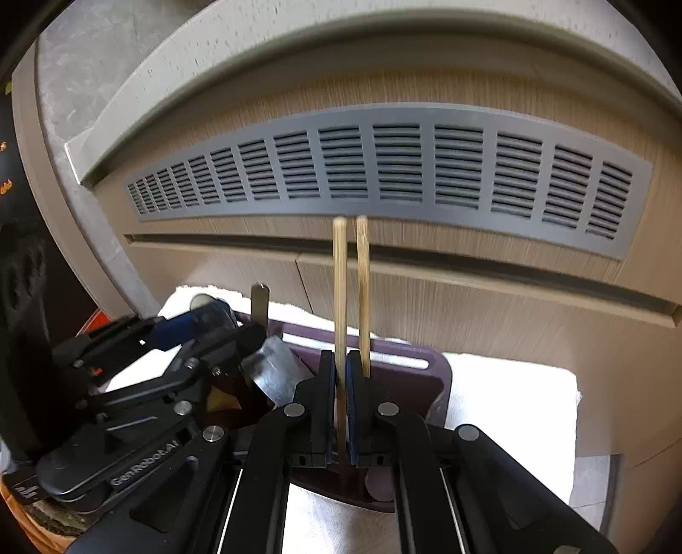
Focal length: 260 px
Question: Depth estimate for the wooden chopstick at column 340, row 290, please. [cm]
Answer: 12.5 cm or so.

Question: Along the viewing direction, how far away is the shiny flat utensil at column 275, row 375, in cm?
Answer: Looks like 14.9 cm.

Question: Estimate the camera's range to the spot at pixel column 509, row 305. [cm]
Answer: 18.6 cm or so.

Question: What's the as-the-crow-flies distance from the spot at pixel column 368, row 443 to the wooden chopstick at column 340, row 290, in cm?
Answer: It's about 7.3 cm.

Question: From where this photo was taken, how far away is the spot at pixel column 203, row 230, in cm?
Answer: It's 27.8 cm away.

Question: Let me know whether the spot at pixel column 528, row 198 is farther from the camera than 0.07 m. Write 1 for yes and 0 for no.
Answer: 1

